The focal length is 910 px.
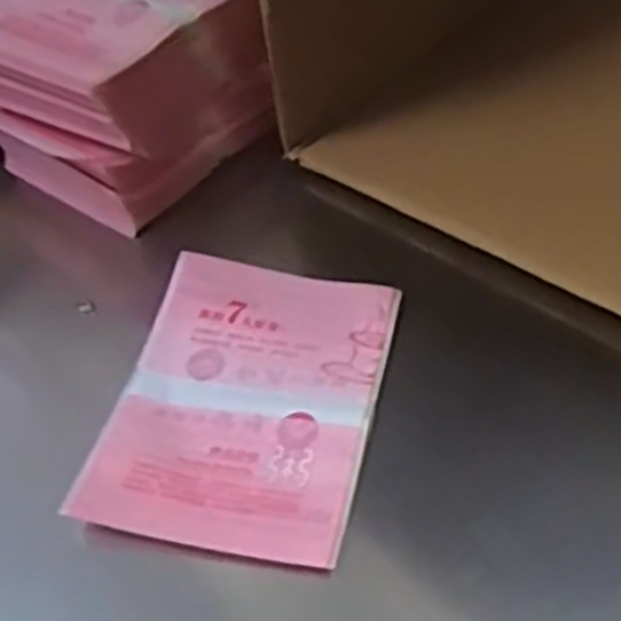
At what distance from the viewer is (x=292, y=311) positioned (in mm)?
495

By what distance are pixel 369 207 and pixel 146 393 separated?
17.3 cm

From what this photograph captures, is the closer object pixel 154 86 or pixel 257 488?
pixel 257 488

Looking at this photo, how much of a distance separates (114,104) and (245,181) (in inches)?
4.15

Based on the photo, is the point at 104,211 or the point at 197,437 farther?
the point at 104,211

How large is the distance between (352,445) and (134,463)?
0.102 m

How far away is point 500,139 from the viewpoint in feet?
1.766

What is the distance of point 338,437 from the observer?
439 mm

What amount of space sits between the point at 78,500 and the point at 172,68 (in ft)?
0.793

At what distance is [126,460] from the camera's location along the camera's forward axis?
440 millimetres

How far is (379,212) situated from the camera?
53.8 centimetres

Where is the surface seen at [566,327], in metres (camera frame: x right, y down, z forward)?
(0.138, 0.009, 0.483)

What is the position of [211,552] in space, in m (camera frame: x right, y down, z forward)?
(-0.043, 0.106, 0.412)

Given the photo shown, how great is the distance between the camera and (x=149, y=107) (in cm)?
51.4

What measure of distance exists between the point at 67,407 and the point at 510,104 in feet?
1.056

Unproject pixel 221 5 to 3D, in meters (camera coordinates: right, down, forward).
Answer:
(-0.051, -0.176, 0.521)

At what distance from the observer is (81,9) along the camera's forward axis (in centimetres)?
51.8

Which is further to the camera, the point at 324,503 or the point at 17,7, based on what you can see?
the point at 17,7

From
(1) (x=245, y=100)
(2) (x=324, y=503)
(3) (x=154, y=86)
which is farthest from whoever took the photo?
(1) (x=245, y=100)

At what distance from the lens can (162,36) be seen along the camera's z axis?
0.507 meters

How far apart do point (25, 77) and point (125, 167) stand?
71mm

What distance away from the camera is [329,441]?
439 millimetres

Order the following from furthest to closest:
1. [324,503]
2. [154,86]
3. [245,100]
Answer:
[245,100] > [154,86] > [324,503]
